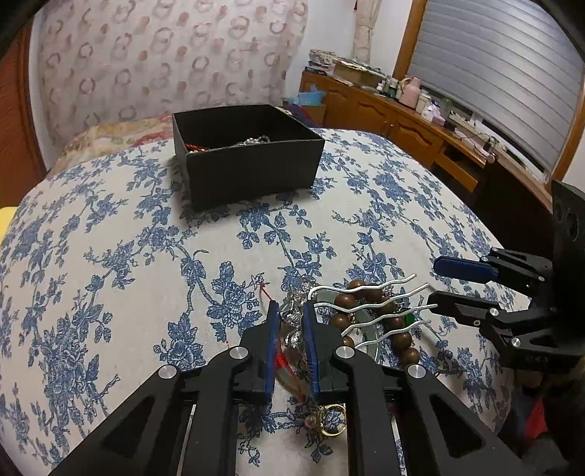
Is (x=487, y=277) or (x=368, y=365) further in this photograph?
(x=487, y=277)

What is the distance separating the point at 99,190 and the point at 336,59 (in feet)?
6.414

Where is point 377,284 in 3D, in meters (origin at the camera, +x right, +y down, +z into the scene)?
(0.067, 0.036, 0.170)

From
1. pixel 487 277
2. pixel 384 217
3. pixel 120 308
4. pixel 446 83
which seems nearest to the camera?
pixel 120 308

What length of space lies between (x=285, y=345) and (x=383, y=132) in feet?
5.185

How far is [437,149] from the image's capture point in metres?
1.066

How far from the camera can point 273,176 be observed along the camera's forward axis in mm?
207

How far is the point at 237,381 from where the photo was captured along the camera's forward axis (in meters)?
0.063

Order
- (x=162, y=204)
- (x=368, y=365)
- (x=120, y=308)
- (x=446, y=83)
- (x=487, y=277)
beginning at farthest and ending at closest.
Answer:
1. (x=446, y=83)
2. (x=162, y=204)
3. (x=487, y=277)
4. (x=120, y=308)
5. (x=368, y=365)

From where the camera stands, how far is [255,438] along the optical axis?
0.283 ft

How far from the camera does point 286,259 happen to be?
0.567 feet

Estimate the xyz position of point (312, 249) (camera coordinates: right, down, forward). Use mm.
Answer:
(16, 9, 185)

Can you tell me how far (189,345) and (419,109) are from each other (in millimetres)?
1765

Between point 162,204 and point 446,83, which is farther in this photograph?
point 446,83

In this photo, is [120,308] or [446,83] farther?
[446,83]

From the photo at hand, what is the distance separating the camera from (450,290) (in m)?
0.180

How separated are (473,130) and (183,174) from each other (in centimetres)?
175.0

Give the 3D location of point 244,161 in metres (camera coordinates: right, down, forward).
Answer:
(-0.039, -0.062, 0.179)

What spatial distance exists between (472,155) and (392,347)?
1.273 metres

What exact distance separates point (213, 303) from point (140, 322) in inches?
2.00

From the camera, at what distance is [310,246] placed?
0.614 feet

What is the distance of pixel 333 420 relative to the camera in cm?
9.9

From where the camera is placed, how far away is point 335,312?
0.138m
